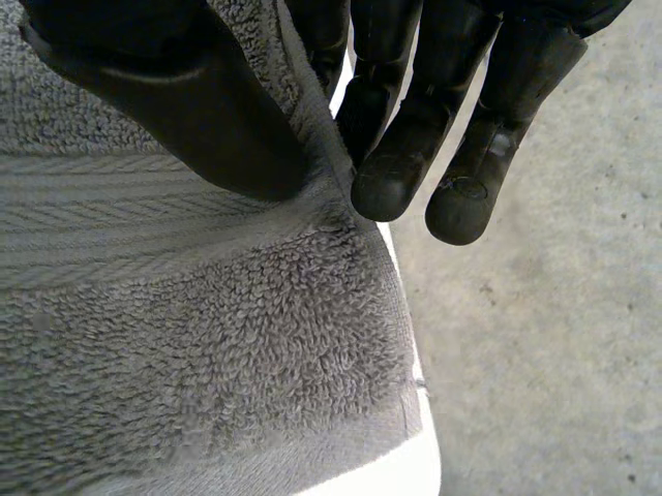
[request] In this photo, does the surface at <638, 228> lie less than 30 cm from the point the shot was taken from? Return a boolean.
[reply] False
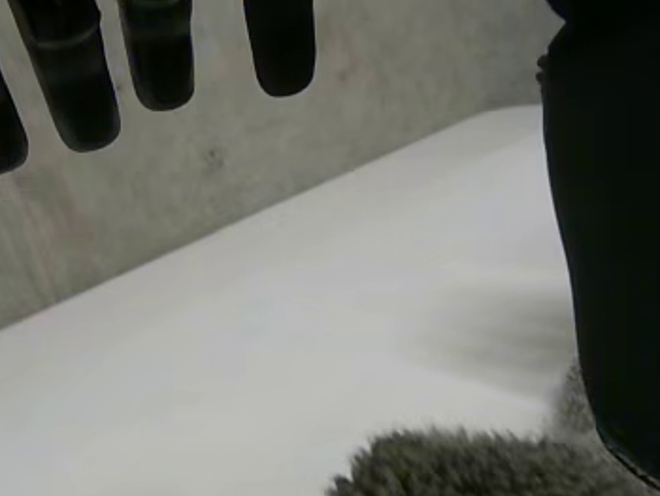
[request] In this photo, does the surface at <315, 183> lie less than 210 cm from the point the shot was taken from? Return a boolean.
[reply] True
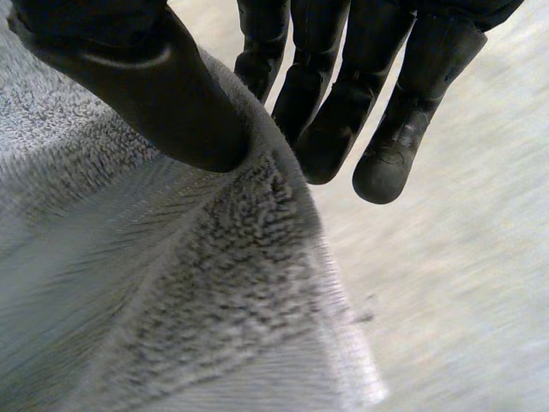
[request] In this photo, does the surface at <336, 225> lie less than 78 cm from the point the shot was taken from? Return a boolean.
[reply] True
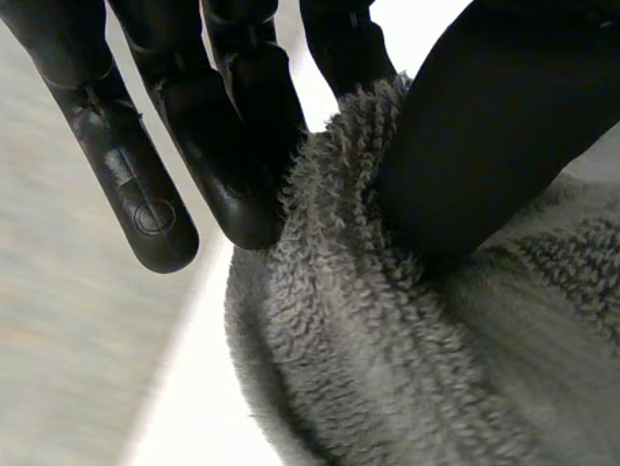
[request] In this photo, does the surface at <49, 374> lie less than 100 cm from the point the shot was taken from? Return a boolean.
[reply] True
